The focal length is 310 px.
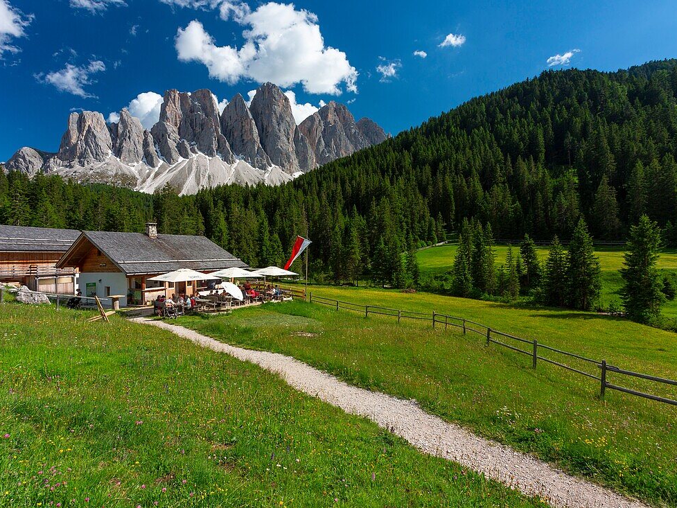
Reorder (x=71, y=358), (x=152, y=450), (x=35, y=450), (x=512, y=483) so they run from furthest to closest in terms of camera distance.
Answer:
(x=71, y=358) → (x=512, y=483) → (x=152, y=450) → (x=35, y=450)

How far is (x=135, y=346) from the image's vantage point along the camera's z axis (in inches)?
491

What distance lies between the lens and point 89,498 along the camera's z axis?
11.4 ft

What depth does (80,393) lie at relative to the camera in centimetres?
704

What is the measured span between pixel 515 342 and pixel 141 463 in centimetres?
2222

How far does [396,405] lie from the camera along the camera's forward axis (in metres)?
10.0

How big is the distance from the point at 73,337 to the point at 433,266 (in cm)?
6447

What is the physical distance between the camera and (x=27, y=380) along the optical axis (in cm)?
728

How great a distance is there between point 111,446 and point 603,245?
10101 cm

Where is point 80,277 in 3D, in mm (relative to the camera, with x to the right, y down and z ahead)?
(-26264, 2439, 31240)

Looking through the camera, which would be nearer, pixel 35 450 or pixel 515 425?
pixel 35 450

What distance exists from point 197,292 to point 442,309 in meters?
27.9

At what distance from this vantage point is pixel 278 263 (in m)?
78.1

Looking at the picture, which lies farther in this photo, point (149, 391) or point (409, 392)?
point (409, 392)

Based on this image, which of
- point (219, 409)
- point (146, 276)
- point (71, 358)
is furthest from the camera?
point (146, 276)

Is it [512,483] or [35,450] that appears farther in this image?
[512,483]

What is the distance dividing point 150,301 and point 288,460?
28999 mm

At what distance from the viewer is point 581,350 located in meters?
21.3

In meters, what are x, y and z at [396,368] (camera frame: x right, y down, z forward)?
(2.42, 4.86, 13.29)

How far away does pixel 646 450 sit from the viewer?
24.8 feet

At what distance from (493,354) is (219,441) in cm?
1437

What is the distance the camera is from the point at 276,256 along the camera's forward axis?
78264 millimetres

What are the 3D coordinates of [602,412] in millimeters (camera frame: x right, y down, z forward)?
(7965, 4810, 9616)
